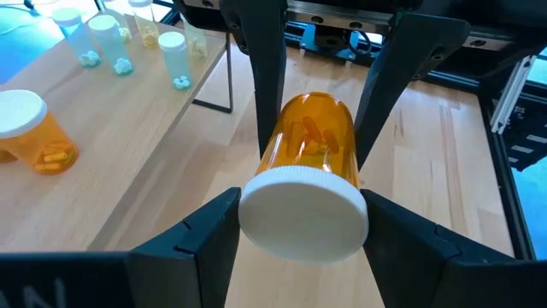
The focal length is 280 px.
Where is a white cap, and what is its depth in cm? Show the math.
Position in the image: (302, 206)
Endpoints: (240, 205), (368, 222)
Apparent size = sqrt((368 - 240)^2 + (222 - 205)^2) = 129 px
Physical size: about 4.3 cm
Depth = focal length * physical size / apparent size = 280 * 4.3 / 129 = 9.3 cm
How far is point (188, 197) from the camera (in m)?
0.412
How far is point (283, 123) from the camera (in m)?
0.126
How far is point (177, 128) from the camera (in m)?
0.482
